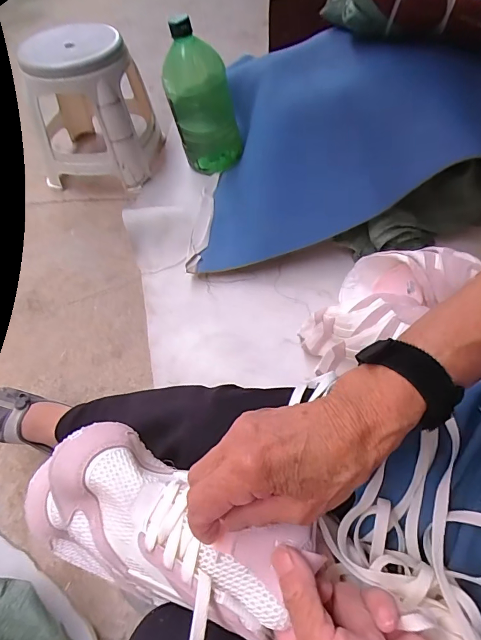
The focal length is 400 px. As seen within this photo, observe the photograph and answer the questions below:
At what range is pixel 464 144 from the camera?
3.427 ft

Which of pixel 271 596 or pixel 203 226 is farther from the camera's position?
pixel 203 226

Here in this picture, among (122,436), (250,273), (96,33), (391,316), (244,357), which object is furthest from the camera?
(96,33)

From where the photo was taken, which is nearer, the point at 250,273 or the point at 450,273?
the point at 450,273

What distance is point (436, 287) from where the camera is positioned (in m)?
0.628

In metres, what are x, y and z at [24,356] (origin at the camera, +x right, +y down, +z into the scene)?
(-0.433, 0.074, 0.803)

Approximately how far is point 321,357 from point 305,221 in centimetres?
59.0

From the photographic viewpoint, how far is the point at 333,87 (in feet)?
3.049

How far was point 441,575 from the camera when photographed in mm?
257

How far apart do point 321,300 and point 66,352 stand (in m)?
0.543

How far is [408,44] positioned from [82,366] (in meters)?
0.982

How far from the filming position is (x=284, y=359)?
2.456 ft

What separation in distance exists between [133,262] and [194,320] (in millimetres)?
242

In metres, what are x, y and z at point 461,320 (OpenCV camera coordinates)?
(0.129, 0.000, 0.234)

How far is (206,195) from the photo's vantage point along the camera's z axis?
104.5 cm

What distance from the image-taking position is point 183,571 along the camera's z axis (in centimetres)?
25.9

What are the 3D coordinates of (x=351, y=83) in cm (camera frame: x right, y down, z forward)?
(25.4, -54.2, 91.4)

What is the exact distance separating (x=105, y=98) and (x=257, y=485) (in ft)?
3.404

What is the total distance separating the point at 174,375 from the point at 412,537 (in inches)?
20.56

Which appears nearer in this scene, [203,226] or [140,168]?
[203,226]

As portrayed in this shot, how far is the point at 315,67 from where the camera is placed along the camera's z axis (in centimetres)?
96.6

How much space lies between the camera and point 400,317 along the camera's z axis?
0.597 m

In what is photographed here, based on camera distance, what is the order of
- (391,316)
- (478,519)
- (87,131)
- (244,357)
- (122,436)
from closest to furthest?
(478,519), (122,436), (391,316), (244,357), (87,131)
